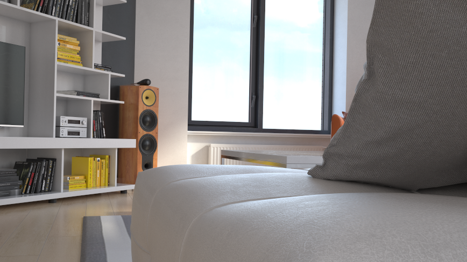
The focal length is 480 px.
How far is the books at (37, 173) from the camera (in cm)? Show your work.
Opposite edges: (37, 158), (38, 192)
True span: about 25.8 cm
Span in pixels = sqrt((38 - 37)^2 + (192 - 158)^2) = 34 px
Distance from the camera = focal length * true span / span in pixels = 480 * 25.8 / 34 = 364.2 cm
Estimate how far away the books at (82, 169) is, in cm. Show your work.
Opposite edges: (87, 156), (87, 187)
True span: about 26.5 cm
Span in pixels = 187 - 156 = 31 px
Distance from the camera = focal length * true span / span in pixels = 480 * 26.5 / 31 = 410.3 cm
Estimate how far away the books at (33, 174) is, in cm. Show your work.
Opposite edges: (35, 159), (30, 193)
True span: about 25.6 cm
Span in pixels = sqrt((35 - 30)^2 + (193 - 159)^2) = 34 px
Distance from the camera = focal length * true span / span in pixels = 480 * 25.6 / 34 = 361.4 cm
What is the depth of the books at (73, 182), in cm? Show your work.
Opposite edges: (63, 182), (85, 181)
True span: about 18.7 cm
Span in pixels = sqrt((85 - 63)^2 + (182 - 181)^2) = 22 px
Distance from the camera = focal length * true span / span in pixels = 480 * 18.7 / 22 = 408.0 cm
